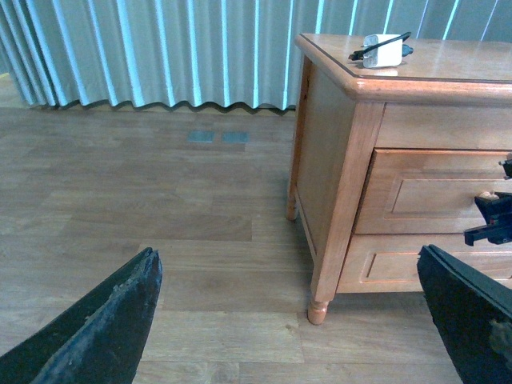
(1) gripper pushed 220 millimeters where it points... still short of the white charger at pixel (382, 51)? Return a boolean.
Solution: true
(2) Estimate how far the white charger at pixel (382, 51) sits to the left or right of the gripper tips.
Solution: right: 14.6 centimeters
